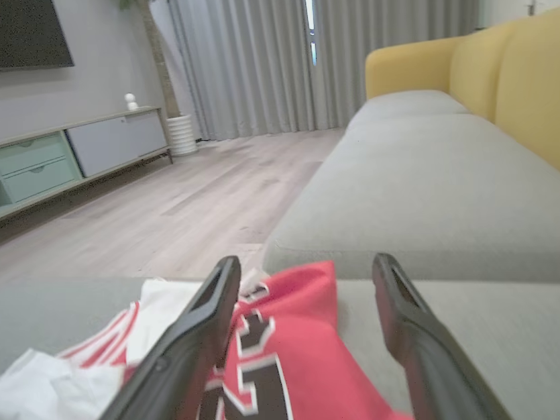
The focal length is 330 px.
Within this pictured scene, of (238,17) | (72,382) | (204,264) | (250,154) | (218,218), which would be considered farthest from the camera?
(238,17)

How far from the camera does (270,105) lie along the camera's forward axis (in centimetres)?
370.6

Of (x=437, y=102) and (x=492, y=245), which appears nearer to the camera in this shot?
(x=492, y=245)

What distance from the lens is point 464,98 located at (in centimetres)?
171.2

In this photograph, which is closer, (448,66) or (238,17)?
(448,66)

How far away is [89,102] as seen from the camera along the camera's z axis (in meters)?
2.704

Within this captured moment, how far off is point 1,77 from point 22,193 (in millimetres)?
806

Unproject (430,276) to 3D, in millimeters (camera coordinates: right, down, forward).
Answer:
(211, 93, 441)

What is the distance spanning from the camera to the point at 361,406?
15.1 cm

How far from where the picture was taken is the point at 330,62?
3359 millimetres

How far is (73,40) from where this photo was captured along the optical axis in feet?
8.587

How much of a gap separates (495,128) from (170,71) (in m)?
3.380

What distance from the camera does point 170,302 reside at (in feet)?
0.960

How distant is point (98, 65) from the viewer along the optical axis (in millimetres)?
2818

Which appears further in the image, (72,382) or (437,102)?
(437,102)

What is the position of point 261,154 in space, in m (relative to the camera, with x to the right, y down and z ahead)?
(-0.147, -0.460, 2.834)

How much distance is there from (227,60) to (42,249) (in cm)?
277.2

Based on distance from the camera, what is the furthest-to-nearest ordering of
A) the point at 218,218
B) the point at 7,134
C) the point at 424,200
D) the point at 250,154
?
the point at 250,154 > the point at 7,134 > the point at 218,218 > the point at 424,200

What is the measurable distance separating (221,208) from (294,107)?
2216 millimetres

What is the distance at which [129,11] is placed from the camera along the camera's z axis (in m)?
3.169

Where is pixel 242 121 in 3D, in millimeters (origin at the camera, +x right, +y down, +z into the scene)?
(-418, -999, 3870)

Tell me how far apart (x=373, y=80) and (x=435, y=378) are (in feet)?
9.049

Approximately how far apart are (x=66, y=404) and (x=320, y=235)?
1.264 feet
